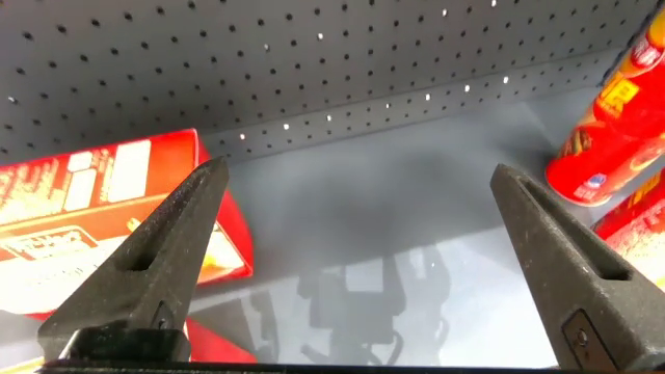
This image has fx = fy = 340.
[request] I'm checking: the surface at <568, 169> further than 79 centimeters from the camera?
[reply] nope
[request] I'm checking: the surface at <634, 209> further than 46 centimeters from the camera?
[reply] nope
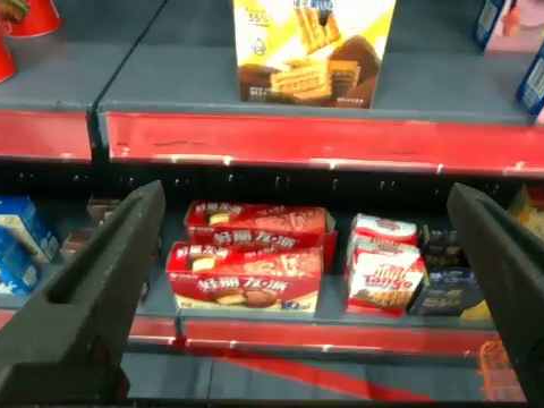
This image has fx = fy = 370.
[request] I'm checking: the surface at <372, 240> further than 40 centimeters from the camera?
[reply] yep
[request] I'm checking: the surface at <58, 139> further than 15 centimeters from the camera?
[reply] yep
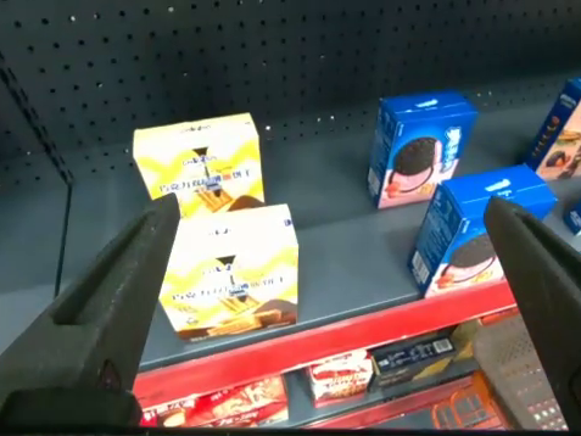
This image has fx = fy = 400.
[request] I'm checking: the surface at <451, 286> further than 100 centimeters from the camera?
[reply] nope
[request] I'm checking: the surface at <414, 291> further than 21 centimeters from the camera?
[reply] yep
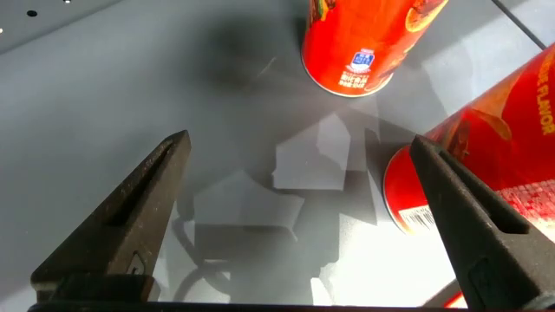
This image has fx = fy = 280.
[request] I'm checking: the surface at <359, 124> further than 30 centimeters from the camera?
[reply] nope
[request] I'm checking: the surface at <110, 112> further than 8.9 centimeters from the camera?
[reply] yep
